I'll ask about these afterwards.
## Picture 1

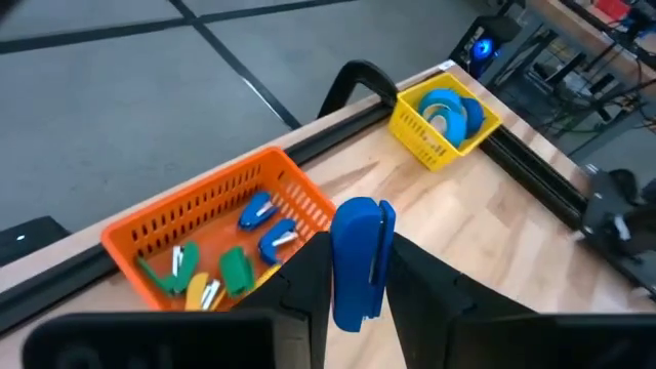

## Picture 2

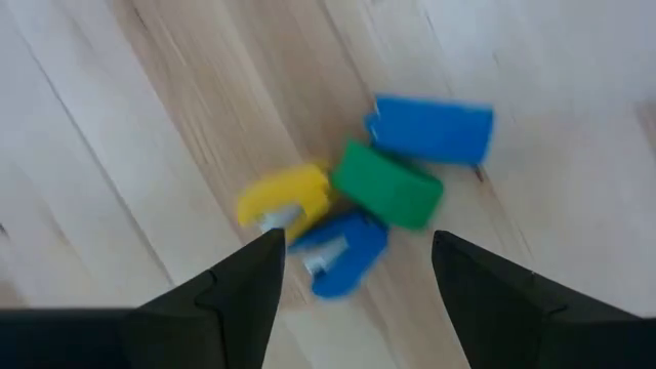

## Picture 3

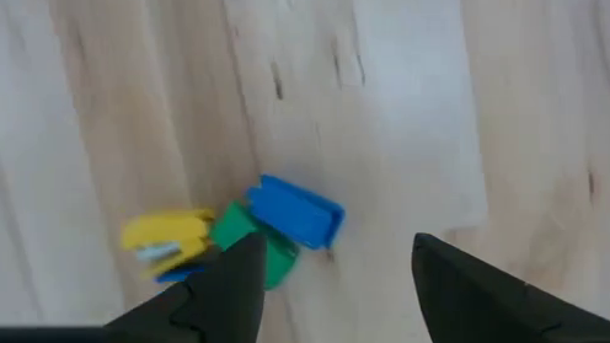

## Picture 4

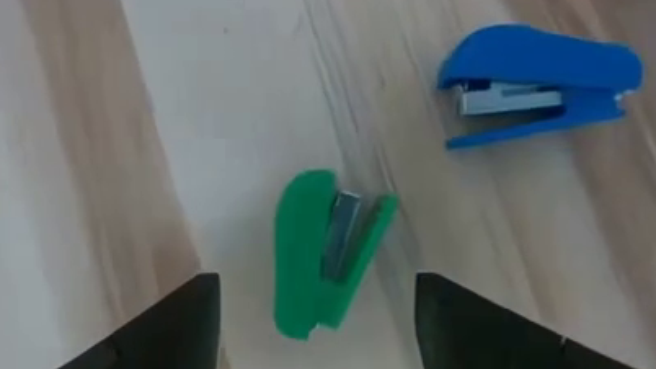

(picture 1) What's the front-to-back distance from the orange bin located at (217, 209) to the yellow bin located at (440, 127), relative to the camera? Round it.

That's about 6 inches.

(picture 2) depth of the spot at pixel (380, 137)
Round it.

4 inches, roughly.

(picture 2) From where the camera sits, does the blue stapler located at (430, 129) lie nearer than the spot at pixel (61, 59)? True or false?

true

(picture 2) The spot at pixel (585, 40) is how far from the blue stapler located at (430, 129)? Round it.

Roughly 2 inches.

